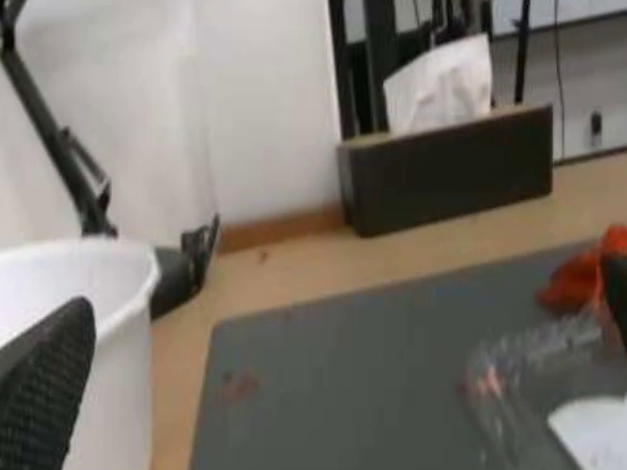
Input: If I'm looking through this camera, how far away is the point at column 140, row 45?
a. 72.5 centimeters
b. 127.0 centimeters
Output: a.
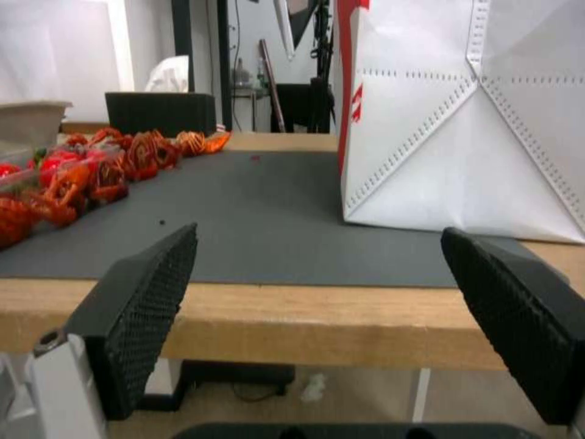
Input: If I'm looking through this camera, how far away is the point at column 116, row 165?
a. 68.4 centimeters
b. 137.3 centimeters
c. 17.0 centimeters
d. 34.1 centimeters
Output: d.
